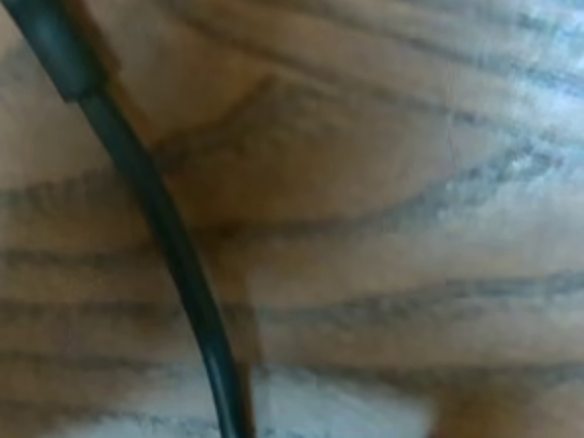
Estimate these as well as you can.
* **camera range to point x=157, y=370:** 93 mm
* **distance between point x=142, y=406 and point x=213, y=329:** 18 mm
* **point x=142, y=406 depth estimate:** 94 mm
